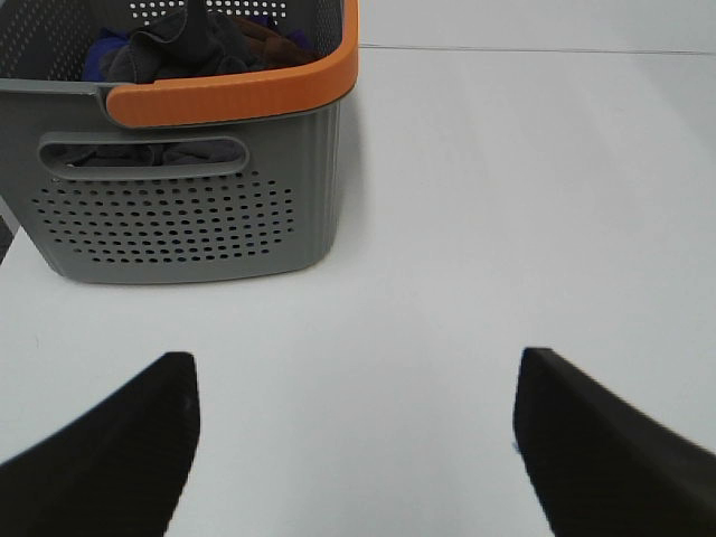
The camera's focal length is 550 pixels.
the grey perforated basket at x=179, y=224 forward distance from tips along the approach axis (centimetres)	26.5
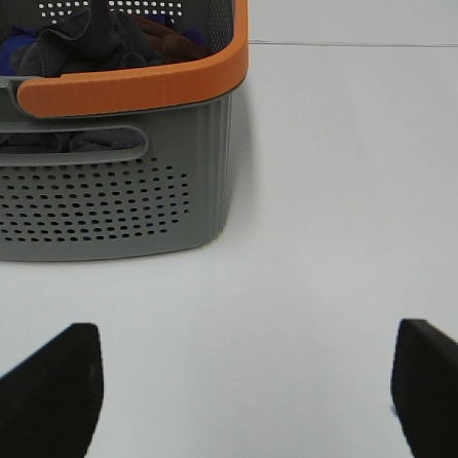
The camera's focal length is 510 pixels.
the dark charcoal-grey towel at x=100, y=35 forward distance from tips along the approach axis (centimetres)	39.4
